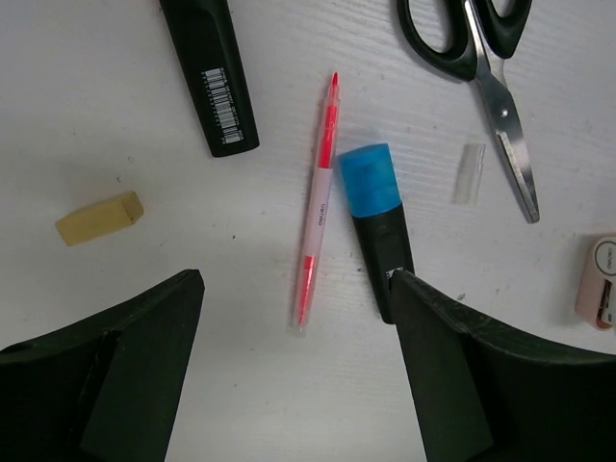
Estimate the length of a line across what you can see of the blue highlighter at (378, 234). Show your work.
Real size ~ 2.6 cm
Opposite edges: (359, 239), (407, 228)
Apparent size = sqrt((407 - 359)**2 + (239 - 228)**2) = 49 px
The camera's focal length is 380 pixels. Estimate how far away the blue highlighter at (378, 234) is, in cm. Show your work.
Depth = focal length * real size / apparent size = 380 * 2.6 / 49 = 20.2 cm
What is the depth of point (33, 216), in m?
0.19
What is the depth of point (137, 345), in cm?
9.4
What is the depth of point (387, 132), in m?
0.20
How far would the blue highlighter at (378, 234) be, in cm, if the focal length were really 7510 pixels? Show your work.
Depth = focal length * real size / apparent size = 7510 * 2.6 / 49 = 398.5 cm
